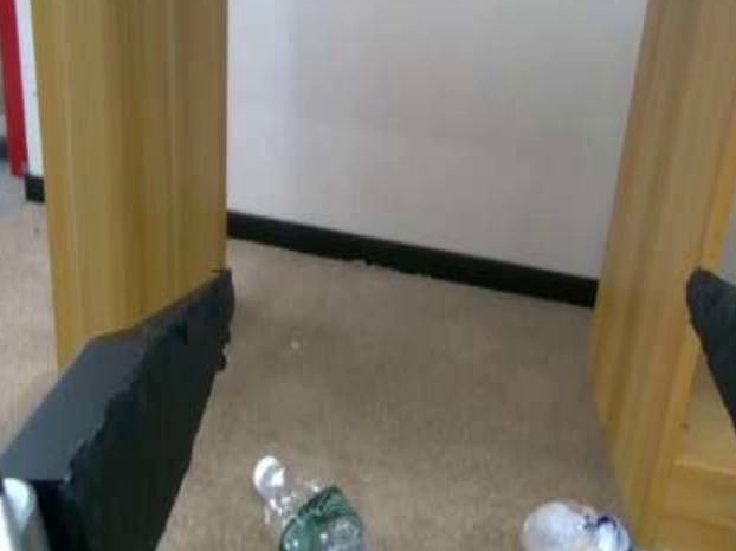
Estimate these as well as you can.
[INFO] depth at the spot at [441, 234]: 120.0 centimeters.
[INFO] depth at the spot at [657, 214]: 65.0 centimeters.
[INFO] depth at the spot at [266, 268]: 117.5 centimeters.
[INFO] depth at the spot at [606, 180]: 110.5 centimeters.
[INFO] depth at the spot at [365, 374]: 87.2 centimeters.
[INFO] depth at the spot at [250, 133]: 124.8 centimeters.
